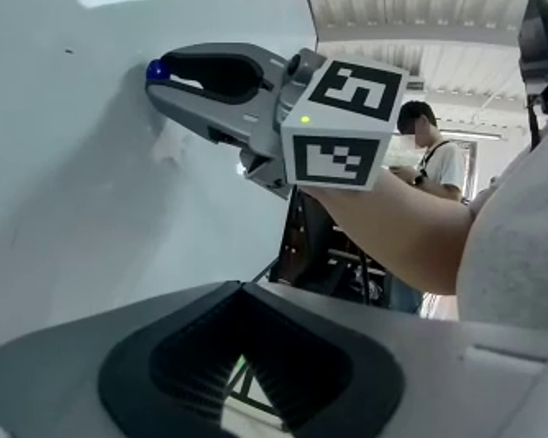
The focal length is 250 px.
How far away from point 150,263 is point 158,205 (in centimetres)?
7.0

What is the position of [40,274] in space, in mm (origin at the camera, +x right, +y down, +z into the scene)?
(-170, 53, 141)

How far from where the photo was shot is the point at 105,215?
0.626 feet

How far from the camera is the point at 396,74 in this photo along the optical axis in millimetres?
136

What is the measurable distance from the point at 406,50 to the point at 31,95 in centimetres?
349.1

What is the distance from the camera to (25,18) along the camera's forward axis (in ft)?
0.229

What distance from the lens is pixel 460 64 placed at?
2423mm

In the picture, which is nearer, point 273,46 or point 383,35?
point 273,46

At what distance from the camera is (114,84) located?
154mm

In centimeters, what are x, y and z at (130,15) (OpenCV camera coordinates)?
(-11.8, -16.6, 13.9)

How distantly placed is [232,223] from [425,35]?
110.87 inches

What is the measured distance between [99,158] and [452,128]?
574.2cm

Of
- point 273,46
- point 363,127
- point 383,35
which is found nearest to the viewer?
point 363,127

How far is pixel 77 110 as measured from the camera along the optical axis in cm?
13.3

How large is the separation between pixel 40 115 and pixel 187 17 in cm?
19.5

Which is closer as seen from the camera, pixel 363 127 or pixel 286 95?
pixel 363 127

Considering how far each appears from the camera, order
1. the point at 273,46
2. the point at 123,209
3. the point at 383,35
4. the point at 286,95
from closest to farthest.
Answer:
the point at 286,95 < the point at 123,209 < the point at 273,46 < the point at 383,35

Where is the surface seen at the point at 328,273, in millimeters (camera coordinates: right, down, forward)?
(327, 326, 1515)

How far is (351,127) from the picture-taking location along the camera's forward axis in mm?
122

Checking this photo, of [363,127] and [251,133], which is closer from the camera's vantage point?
[363,127]

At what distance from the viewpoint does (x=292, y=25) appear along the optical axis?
1.734 feet

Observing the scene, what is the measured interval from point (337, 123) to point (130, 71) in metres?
0.179

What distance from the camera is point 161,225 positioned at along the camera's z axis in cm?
27.3
